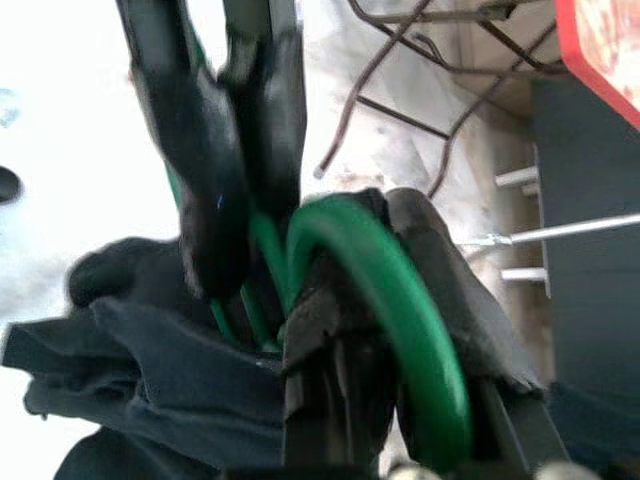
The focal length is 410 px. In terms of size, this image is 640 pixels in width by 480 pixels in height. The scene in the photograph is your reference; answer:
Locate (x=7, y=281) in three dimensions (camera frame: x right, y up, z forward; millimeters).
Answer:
(-517, -77, 667)

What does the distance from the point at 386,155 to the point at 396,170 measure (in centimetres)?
5.8

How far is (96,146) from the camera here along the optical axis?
0.771 metres

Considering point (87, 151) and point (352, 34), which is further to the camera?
point (352, 34)

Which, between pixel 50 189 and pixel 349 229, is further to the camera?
pixel 50 189

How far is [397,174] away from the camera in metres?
1.231

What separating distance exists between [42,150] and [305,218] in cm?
82.8

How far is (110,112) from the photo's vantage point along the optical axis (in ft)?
2.602

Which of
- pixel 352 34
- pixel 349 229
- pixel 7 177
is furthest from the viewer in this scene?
pixel 352 34

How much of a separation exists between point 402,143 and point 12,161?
3.239ft

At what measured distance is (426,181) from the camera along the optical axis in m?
1.305

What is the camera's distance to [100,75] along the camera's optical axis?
2.600ft

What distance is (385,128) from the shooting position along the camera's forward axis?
1.218 meters

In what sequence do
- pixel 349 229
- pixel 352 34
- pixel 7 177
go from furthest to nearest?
1. pixel 352 34
2. pixel 7 177
3. pixel 349 229

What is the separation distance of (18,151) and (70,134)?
8.9 cm

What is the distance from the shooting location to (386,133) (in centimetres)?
121.9

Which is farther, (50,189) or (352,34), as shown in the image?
(352,34)

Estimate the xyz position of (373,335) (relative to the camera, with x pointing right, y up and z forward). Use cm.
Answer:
(0.8, -1.5, 6.0)

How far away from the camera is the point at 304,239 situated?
6.7 centimetres

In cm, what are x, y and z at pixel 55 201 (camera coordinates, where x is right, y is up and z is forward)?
(-47.3, 6.1, 72.1)

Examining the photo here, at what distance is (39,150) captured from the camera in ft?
2.338

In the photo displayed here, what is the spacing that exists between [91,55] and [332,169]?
592 millimetres

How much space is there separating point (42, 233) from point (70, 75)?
30.3 centimetres
